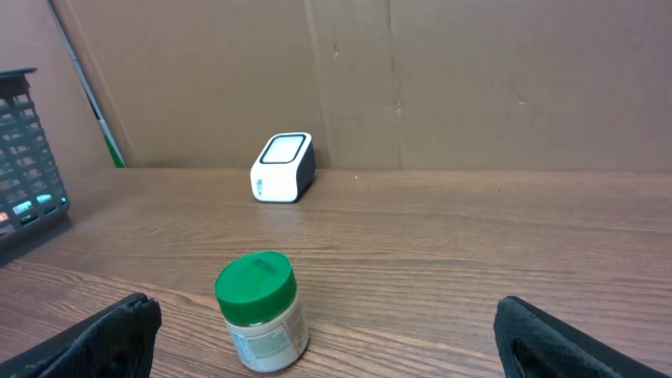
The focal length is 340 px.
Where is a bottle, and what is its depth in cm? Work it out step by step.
Position in the image: (255, 284)
Opposite edges: (226, 325), (298, 300)
Apparent span = √((298 − 226)² + (325 − 300)²) = 76 px
Actual span ≈ 6.1 cm
Distance from the camera = focal length × actual span / apparent span = 340 × 6.1 / 76 = 27.3 cm
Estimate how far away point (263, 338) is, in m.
0.270
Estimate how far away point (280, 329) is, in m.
0.274
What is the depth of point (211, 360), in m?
0.314
